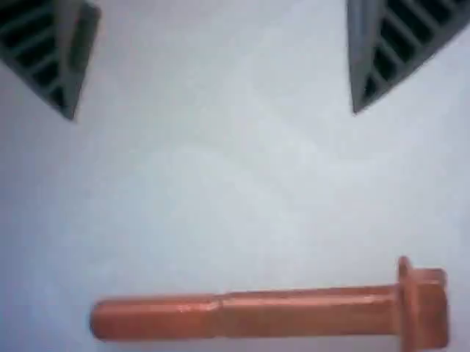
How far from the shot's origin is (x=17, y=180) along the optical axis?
191mm

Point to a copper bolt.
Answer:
(273, 316)

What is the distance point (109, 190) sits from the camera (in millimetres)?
195

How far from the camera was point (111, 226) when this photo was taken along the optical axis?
0.671 ft

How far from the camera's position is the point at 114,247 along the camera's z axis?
0.691ft
